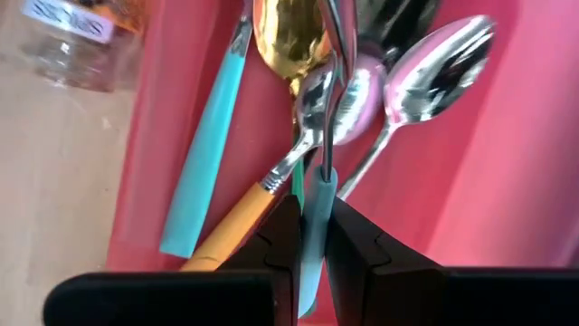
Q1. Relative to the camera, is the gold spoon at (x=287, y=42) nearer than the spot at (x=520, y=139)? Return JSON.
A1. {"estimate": true}

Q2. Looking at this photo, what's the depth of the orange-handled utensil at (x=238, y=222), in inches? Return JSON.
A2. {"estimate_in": 6.3}

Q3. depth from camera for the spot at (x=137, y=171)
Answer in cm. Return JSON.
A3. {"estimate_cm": 15.9}

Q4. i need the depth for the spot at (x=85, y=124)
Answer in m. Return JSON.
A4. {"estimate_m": 0.150}

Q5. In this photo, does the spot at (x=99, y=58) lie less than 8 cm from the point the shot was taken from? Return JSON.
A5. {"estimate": false}

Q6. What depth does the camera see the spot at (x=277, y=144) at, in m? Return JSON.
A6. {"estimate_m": 0.164}

